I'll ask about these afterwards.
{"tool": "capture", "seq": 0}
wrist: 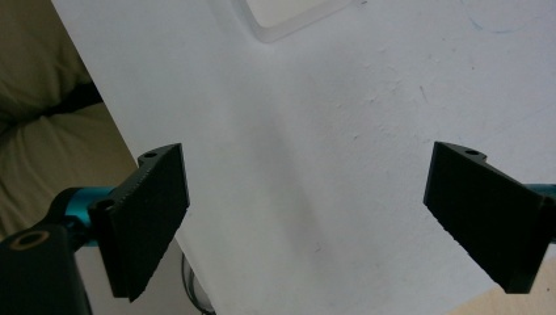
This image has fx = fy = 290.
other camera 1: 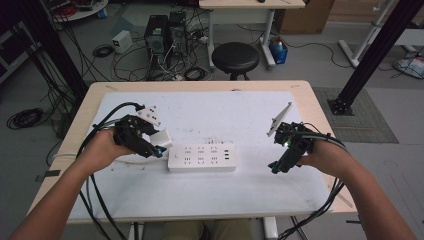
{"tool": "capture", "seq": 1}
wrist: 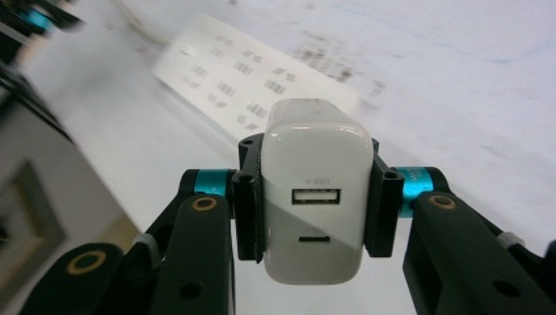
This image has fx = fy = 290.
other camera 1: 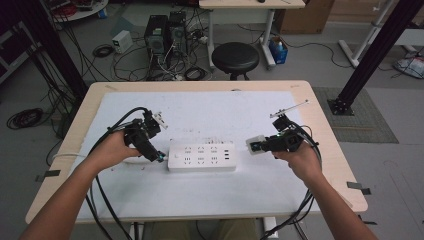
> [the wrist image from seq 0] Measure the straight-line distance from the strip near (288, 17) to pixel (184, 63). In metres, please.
About 0.089 meters.
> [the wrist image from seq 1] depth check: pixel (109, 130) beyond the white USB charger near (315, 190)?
Yes.
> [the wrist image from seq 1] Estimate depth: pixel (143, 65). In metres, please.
About 0.358 meters.
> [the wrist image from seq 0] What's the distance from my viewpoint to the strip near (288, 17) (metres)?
About 0.202 meters.
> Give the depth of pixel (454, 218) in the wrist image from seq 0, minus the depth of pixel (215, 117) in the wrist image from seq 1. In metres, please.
-0.166 meters.
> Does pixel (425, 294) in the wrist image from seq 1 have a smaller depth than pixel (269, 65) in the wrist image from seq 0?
Yes.
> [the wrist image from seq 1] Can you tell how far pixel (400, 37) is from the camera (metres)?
About 0.252 meters.
